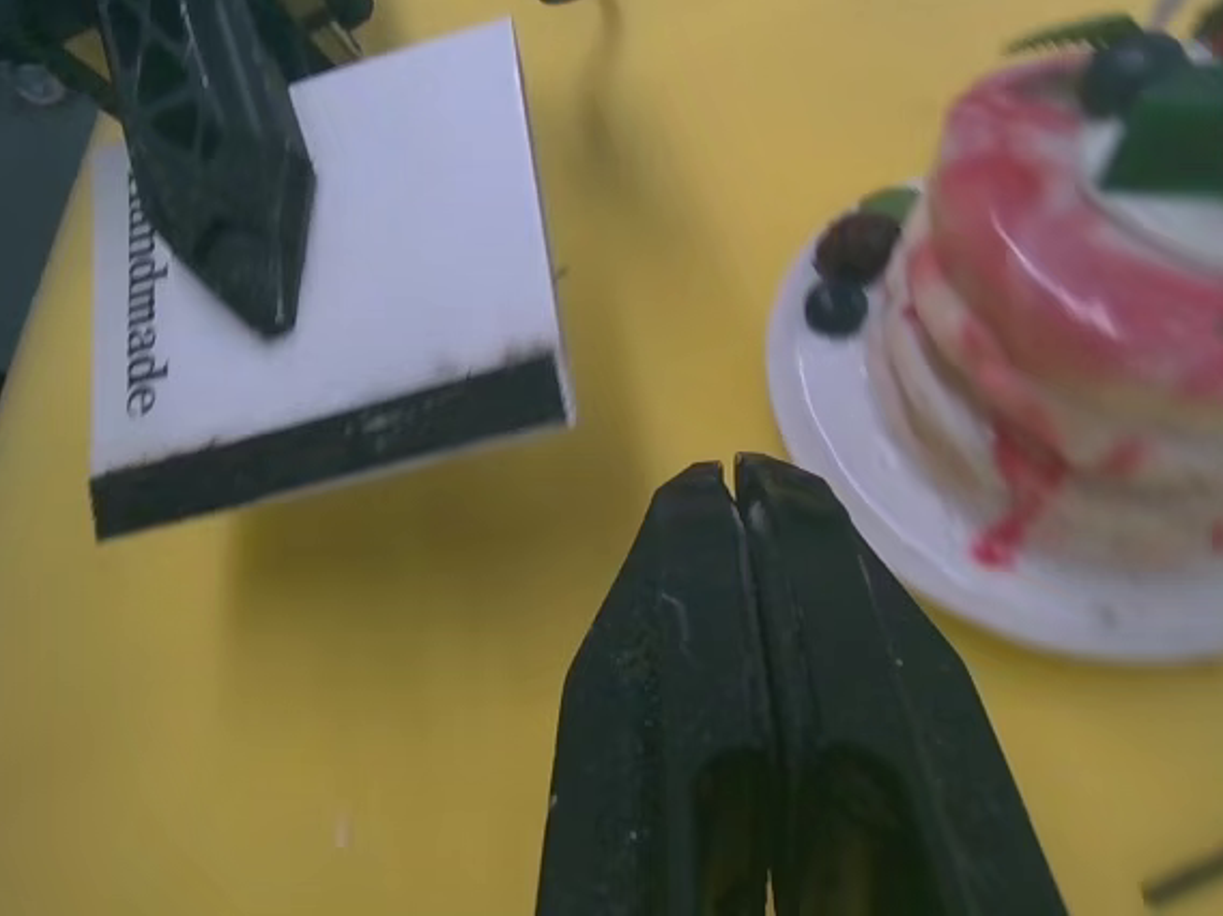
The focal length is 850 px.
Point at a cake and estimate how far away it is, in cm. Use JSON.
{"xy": [1108, 334], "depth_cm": 12.2}
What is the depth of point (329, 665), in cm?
15.3
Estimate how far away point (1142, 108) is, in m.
0.117
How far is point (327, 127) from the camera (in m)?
0.141
